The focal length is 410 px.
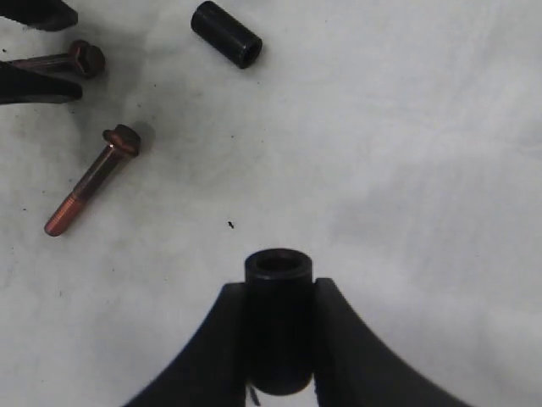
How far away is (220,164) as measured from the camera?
0.706 feet

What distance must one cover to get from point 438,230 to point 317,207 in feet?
0.186

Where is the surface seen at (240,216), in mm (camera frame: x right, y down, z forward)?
(-17, 16, 213)

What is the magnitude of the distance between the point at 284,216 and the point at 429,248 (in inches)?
2.75

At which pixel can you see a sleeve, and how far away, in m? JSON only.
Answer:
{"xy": [279, 335], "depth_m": 0.103}

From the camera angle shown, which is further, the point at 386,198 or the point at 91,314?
the point at 91,314

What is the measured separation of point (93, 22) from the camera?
0.759 ft

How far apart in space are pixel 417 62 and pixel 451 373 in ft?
0.472

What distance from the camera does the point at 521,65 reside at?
18.5cm

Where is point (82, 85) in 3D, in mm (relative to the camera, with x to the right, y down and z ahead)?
(-106, -56, 232)

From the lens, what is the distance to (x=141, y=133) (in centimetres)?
22.5

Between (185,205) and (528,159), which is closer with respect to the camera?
(528,159)

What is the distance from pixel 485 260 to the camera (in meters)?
0.188

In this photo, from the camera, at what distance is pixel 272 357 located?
4.10 inches

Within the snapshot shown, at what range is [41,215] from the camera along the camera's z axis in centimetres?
23.7

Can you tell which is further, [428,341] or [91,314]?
[91,314]

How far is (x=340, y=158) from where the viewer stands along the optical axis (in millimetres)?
202

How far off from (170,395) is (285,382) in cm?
4.5
